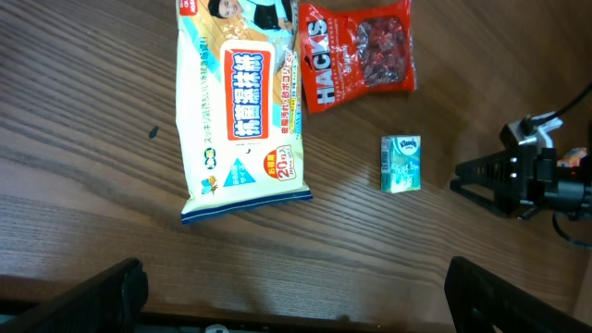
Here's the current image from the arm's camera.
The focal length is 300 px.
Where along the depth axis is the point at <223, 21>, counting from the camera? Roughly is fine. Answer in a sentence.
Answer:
The range from the camera to the point at <223, 21> is 0.25 meters.
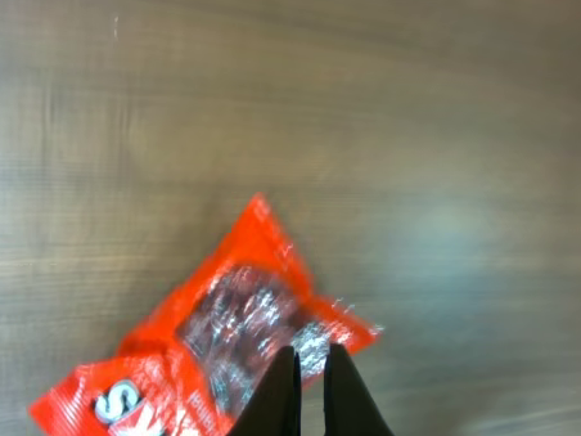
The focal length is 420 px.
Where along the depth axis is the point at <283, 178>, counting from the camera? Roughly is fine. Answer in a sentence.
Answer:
The range from the camera to the point at <283, 178> is 0.26 meters.
